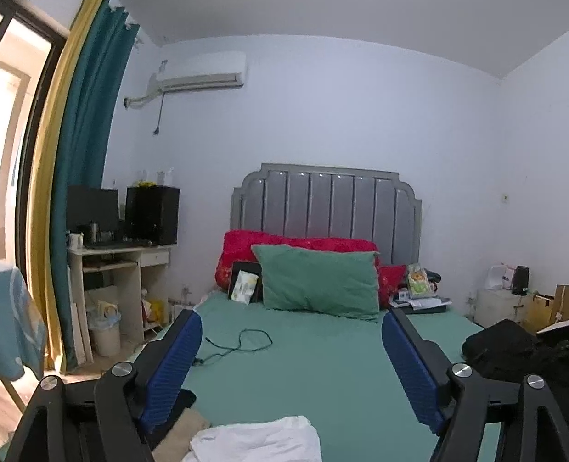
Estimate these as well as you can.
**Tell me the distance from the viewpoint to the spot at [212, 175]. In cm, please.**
220.6

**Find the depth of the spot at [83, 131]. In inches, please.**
59.0

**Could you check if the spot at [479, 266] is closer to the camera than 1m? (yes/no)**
no

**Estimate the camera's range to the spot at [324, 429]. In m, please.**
0.546

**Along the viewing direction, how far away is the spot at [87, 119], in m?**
1.508

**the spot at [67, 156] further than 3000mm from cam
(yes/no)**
no

